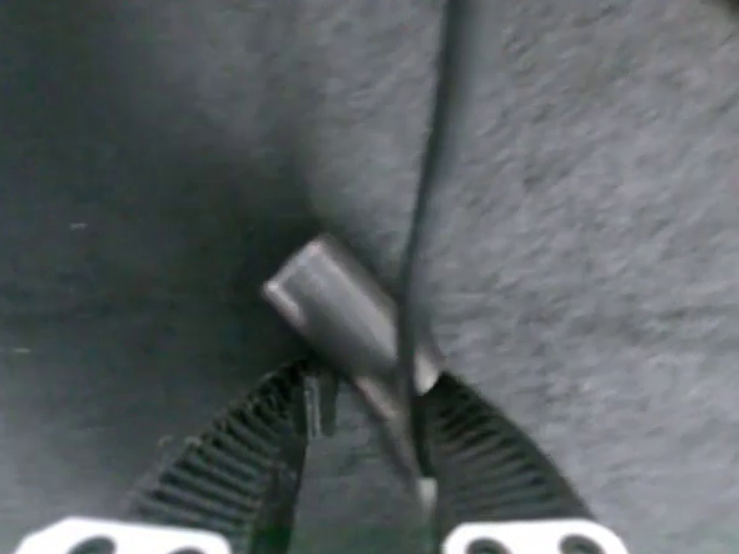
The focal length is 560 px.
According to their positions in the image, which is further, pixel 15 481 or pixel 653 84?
pixel 15 481

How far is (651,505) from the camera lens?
5.05 inches

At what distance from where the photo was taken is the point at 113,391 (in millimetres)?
129

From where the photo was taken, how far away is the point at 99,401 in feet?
0.428

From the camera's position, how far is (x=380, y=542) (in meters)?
0.133

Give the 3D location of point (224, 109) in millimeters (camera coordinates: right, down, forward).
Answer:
(-28, -32, 109)

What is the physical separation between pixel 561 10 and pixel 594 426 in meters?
0.085

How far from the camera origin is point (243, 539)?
0.266ft

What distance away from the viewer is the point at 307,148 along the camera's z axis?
110 millimetres

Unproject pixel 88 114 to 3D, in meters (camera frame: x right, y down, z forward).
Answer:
(-0.055, -0.031, 0.111)

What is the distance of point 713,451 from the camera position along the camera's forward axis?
0.123 m

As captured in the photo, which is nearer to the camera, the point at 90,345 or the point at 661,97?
the point at 661,97

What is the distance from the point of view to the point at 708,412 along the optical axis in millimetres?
120

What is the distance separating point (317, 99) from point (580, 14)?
4.9 centimetres

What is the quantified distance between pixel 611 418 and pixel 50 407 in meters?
0.128

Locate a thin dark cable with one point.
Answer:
[440, 149]

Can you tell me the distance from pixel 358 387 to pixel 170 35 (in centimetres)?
7.7

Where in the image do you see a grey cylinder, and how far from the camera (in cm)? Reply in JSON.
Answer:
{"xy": [327, 305], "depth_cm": 11.3}

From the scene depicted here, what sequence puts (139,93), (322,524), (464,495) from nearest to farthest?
1. (464,495)
2. (139,93)
3. (322,524)
